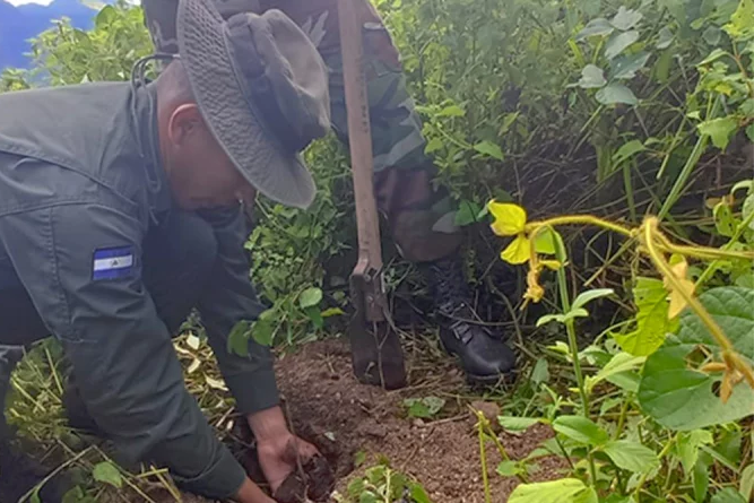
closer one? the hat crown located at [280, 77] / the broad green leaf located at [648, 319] the broad green leaf
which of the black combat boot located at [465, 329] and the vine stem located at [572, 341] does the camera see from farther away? the black combat boot
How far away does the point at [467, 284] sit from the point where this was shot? 6.7 feet
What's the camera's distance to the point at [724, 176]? 5.6 feet
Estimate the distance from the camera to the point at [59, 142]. 5.4 feet
